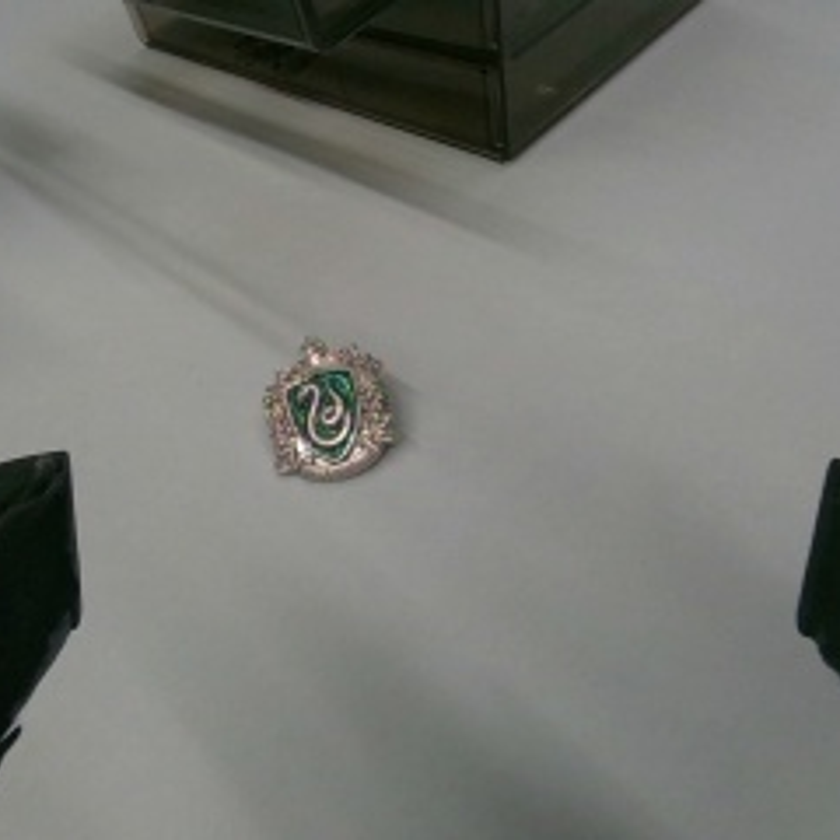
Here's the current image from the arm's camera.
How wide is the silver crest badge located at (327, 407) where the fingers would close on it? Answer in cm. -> The silver crest badge located at (327, 407) is roughly 3.3 cm across.
